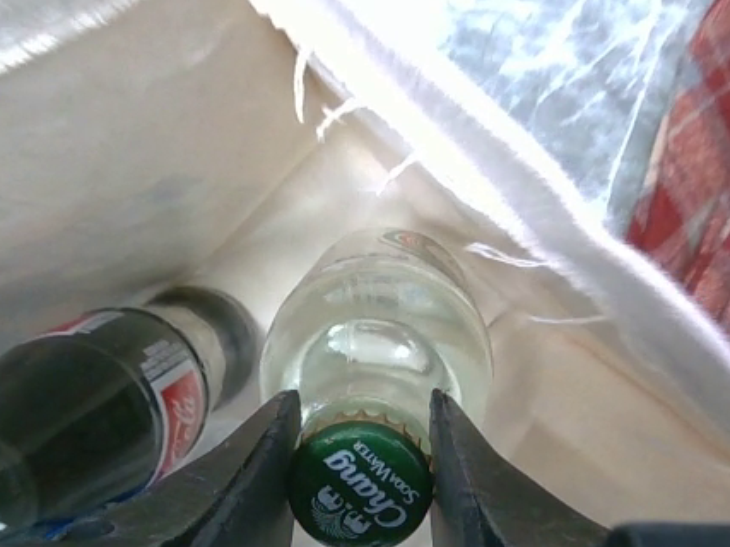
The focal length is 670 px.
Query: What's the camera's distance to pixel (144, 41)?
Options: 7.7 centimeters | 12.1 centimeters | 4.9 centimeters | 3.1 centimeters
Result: 12.1 centimeters
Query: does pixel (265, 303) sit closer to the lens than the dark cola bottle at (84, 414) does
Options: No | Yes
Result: No
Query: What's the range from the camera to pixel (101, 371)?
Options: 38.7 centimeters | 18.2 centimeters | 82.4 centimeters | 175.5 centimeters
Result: 18.2 centimeters
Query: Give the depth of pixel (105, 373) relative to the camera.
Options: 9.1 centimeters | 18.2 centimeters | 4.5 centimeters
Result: 18.2 centimeters
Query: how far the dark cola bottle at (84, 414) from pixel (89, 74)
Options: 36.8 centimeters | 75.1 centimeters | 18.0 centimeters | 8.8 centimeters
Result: 8.8 centimeters
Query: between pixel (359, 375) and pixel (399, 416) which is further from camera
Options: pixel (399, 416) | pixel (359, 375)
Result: pixel (359, 375)
